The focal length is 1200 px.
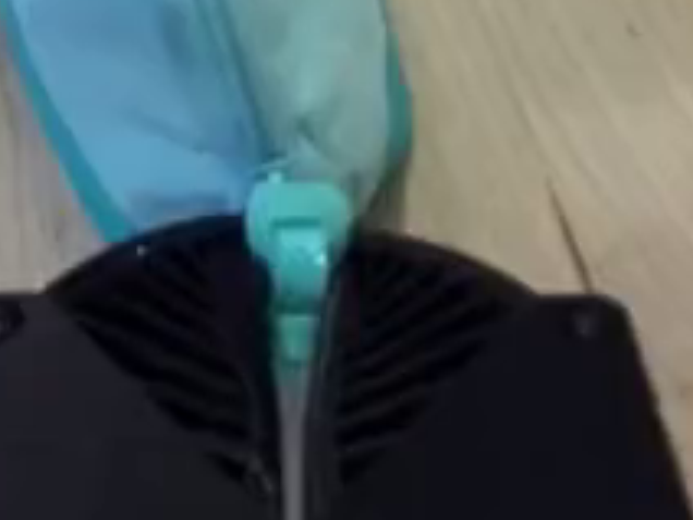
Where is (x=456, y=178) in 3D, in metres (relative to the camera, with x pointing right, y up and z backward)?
(0.026, 0.020, -0.286)

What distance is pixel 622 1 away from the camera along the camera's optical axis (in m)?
0.296

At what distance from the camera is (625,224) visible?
28.2 centimetres

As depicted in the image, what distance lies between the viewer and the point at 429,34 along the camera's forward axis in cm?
29.6

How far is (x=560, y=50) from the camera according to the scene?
29.4 centimetres

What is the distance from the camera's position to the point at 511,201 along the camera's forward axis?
28.5 cm

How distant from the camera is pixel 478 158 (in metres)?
0.287

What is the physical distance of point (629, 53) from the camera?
0.293 metres

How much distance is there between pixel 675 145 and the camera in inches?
11.28

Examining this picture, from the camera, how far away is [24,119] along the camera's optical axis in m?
0.297
